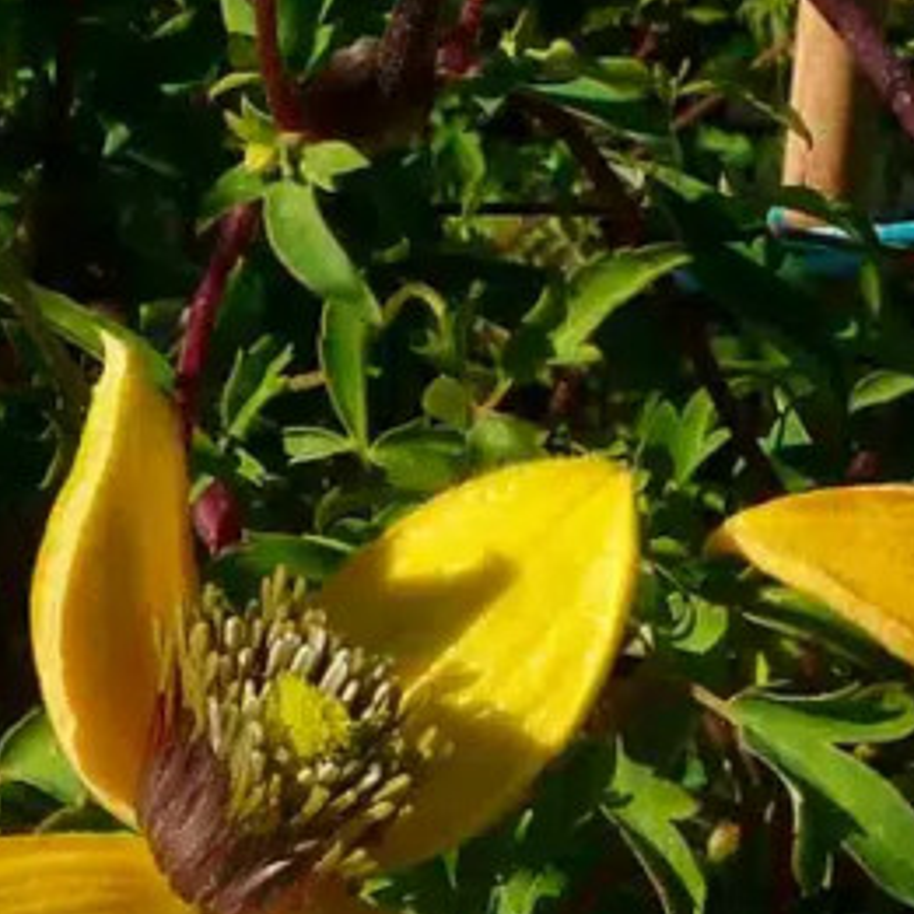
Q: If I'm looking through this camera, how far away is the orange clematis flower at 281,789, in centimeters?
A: 28.9
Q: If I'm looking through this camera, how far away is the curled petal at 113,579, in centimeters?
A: 28.5
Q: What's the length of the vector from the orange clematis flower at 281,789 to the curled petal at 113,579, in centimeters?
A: 1.6
